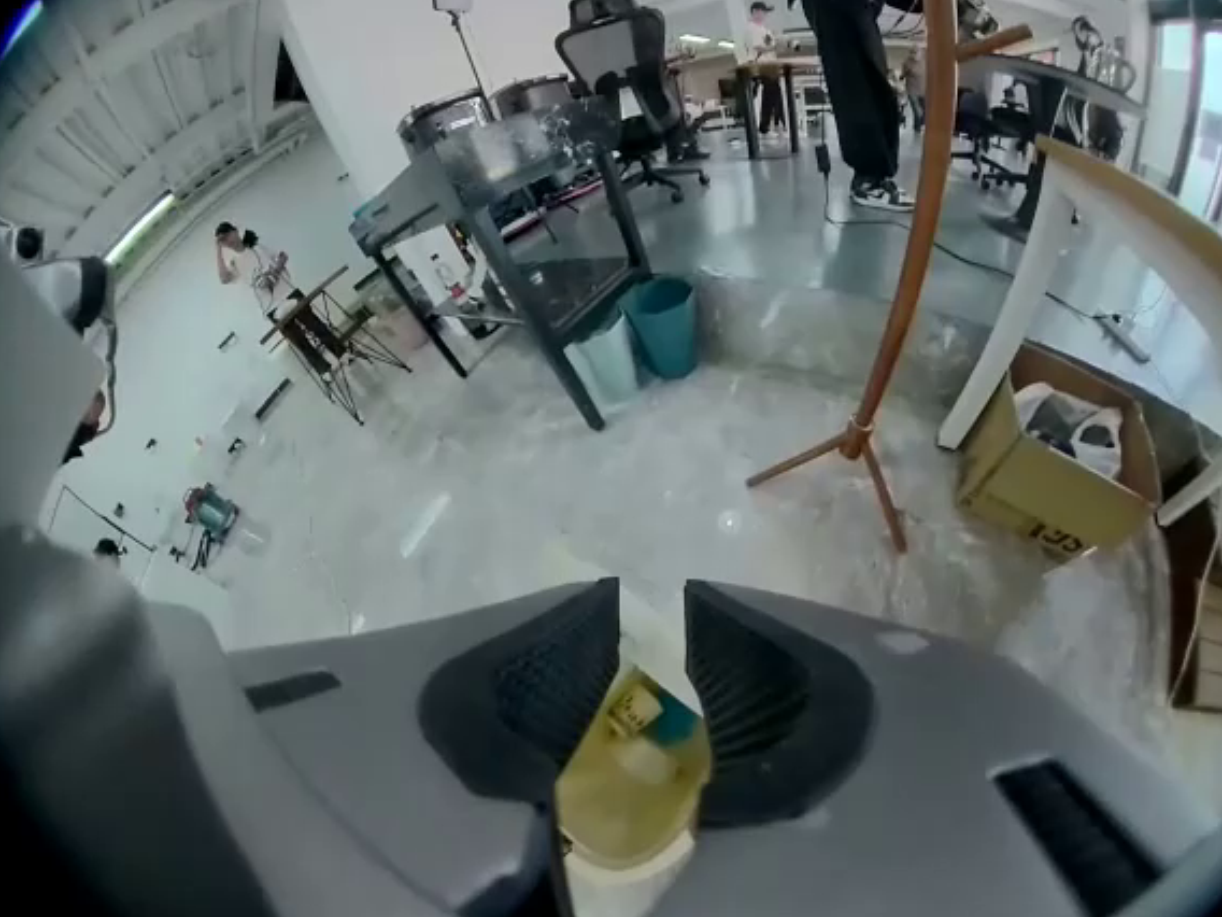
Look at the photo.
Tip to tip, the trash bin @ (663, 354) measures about 342 mm.
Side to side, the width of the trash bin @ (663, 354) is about 188 mm.
